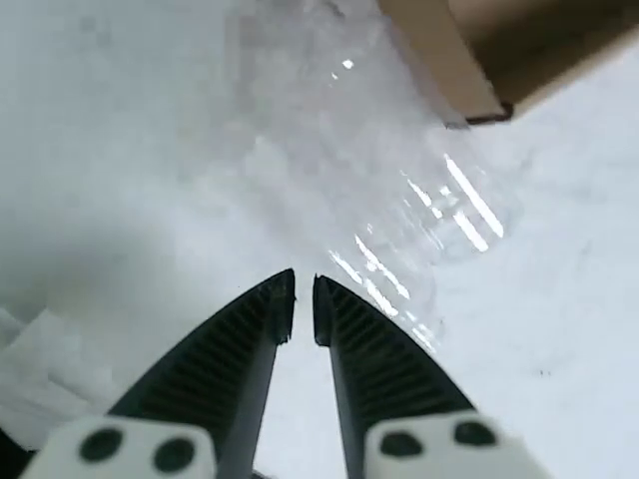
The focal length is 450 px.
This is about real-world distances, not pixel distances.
| straight-line distance point (377, 199) to point (441, 383) | 12 centimetres. |
| farther from viewpoint point (441, 383) vs point (368, 202) | Point (368, 202). |
| farther one between point (435, 417) and point (320, 449) | Point (320, 449). |
| measured depth of point (154, 320) | 20 centimetres. |
| point (377, 199) depth from viewpoint | 20 centimetres. |
| viewer distance to point (238, 376) | 10 centimetres. |
| distance from point (320, 449) to point (368, 202) | 12 centimetres. |
